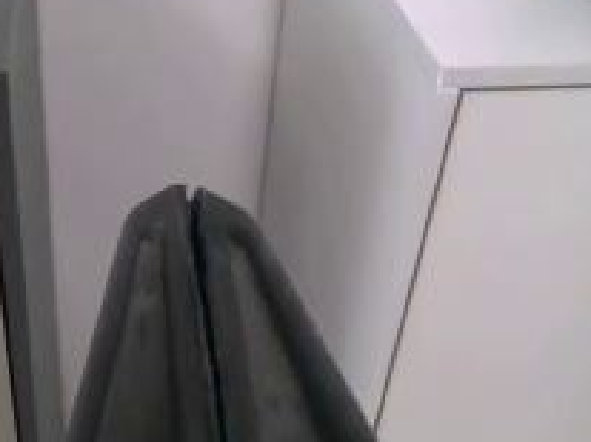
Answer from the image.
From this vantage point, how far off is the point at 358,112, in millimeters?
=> Around 487 millimeters.
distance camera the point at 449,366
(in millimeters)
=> Around 495 millimeters.
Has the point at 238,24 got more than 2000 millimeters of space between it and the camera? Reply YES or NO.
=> NO.
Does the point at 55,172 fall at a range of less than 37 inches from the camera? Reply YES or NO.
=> YES.
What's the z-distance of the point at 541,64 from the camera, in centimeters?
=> Around 39.7 centimeters.
